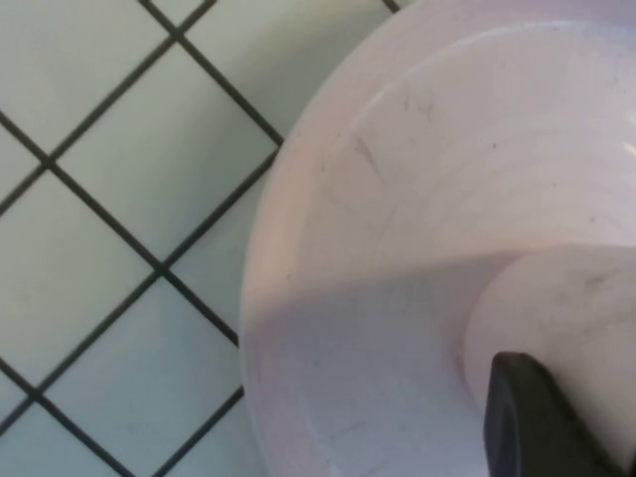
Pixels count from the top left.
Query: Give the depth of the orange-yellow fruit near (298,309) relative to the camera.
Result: I can't answer that: there isn't an orange-yellow fruit in the photo.
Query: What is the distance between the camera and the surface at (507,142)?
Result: 7.3 inches
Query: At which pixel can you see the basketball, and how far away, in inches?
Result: I don't see any basketball in this image.
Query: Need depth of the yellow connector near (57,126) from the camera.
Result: I can't tell, because I don't see any yellow connector.
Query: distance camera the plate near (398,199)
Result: 7.2 inches
